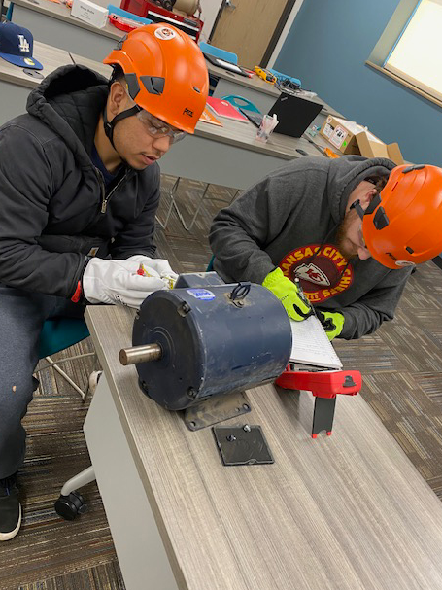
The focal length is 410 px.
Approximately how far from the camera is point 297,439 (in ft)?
2.84

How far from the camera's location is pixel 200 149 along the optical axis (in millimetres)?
2282

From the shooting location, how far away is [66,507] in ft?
4.30

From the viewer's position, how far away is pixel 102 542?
4.37ft

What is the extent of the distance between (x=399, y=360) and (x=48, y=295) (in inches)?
93.3

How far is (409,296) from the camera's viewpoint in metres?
3.56

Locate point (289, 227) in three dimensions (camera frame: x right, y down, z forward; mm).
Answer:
(235, -232, 1431)

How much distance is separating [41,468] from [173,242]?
1.73m

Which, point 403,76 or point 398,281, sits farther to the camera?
point 403,76

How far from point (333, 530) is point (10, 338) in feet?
2.81

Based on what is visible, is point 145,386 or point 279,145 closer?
point 145,386

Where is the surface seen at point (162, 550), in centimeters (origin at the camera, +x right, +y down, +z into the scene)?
(-11, 47, 76)

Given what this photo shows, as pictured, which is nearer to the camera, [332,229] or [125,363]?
[125,363]

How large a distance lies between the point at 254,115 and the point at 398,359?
6.27ft

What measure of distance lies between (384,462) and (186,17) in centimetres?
338

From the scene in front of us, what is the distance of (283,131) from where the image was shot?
2.77m

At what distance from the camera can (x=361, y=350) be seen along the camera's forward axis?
2759 millimetres

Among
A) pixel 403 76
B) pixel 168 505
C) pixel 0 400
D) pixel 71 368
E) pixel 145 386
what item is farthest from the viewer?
pixel 403 76

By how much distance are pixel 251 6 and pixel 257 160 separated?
4.31m

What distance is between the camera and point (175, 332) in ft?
2.30

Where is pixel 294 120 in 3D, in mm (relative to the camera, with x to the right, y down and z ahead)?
(480, -1138, 2690)

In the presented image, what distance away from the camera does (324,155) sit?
2807mm

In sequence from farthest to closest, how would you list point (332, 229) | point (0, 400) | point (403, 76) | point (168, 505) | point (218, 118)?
point (403, 76) > point (218, 118) > point (332, 229) > point (0, 400) > point (168, 505)
